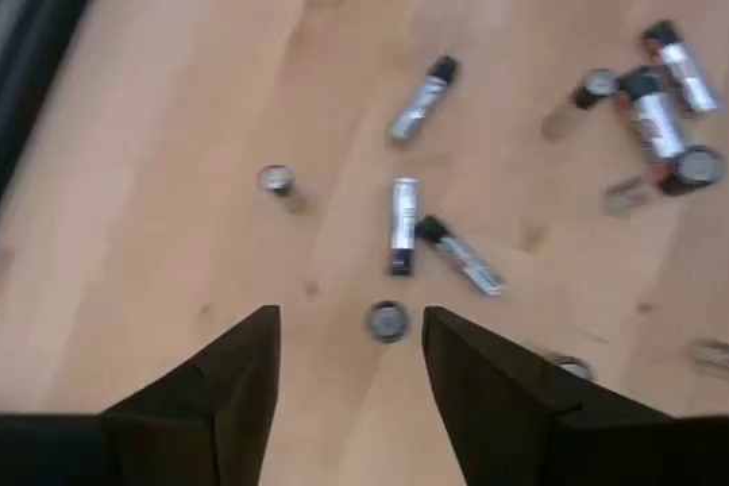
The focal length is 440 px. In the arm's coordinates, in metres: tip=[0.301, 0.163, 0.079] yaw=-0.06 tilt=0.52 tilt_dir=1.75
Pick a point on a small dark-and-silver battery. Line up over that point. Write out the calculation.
Small dark-and-silver battery: pixel (388, 323)
Spot straight below the gripper: (370, 320)
Offset right in the picture ≈ 0.007 m
Offset up in the picture ≈ -0.001 m
Picture right, in the arm's axes = (cos(yaw), sin(yaw)) = (cos(-0.06), sin(-0.06)) = (0.998, -0.060)
Picture up, in the arm's axes = (-sin(yaw), cos(yaw)) = (0.060, 0.998)
Move = offset right · picture right + offset up · picture up = 0.007 · (0.998, -0.060) + (-0.001) · (0.060, 0.998) = (0.007, -0.001) m
Goal = tip + move = (0.301, 0.163) + (0.007, -0.001) = (0.308, 0.162) m
Distance to move = √(0.007² + (-0.001)²) = 0.007 m
Lined up before moving (within 0.02 m)? 0.007 < 0.02, so yes
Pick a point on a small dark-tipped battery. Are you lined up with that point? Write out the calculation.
Small dark-tipped battery: pixel (439, 80)
Spot straight below the gripper: (370, 320)
Offset right in the picture ≈ 0.032 m
Offset up in the picture ≈ 0.105 m
Picture right, in the arm's axes = (cos(yaw), sin(yaw)) = (cos(-0.06), sin(-0.06)) = (0.998, -0.060)
Picture up, in the arm's axes = (-sin(yaw), cos(yaw)) = (0.060, 0.998)
Move = offset right · picture right + offset up · picture up = 0.032 · (0.998, -0.060) + 0.105 · (0.060, 0.998) = (0.038, 0.103) m
Goal = tip + move = (0.301, 0.163) + (0.038, 0.103) = (0.339, 0.266) m
Distance to move = √(0.038² + 0.103²) = 0.110 m
Lined up (within 0.02 m)? 0.110 ≥ 0.02, so no
